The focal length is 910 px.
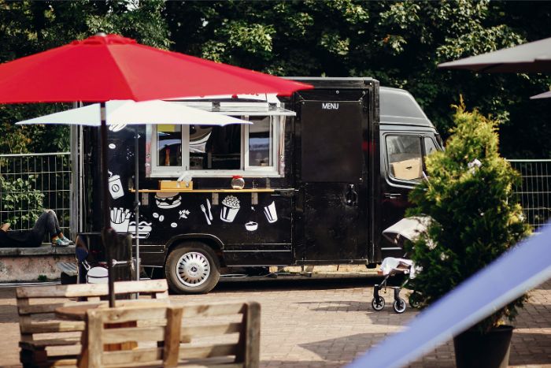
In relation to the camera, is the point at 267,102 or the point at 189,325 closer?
the point at 189,325

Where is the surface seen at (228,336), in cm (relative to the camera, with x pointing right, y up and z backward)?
(-55, -180, -1070)

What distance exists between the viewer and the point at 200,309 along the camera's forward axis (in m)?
6.07

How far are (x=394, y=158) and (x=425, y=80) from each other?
8.10m

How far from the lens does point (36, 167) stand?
16.2 metres

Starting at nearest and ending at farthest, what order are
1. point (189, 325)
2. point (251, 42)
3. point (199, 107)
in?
1. point (189, 325)
2. point (199, 107)
3. point (251, 42)

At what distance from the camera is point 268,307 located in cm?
1238

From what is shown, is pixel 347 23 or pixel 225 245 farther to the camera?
pixel 347 23

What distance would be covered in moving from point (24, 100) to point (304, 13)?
16.7 meters

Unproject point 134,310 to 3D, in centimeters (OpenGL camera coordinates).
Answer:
(-91, -82, -588)

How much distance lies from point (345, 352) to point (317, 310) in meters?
3.06

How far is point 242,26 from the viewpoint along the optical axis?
22.0m

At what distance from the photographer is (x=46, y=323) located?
740 cm

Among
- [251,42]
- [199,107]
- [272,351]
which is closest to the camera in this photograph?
[272,351]

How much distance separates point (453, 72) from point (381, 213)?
9105mm

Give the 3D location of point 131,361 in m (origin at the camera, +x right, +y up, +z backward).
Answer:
(-0.94, -1.16, -5.98)

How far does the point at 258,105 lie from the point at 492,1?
11.1 m

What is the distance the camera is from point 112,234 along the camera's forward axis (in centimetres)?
710

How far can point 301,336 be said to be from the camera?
391 inches

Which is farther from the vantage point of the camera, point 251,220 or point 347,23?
point 347,23

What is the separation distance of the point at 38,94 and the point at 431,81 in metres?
16.7

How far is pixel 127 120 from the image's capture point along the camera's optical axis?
34.9 ft

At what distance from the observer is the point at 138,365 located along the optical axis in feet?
19.7
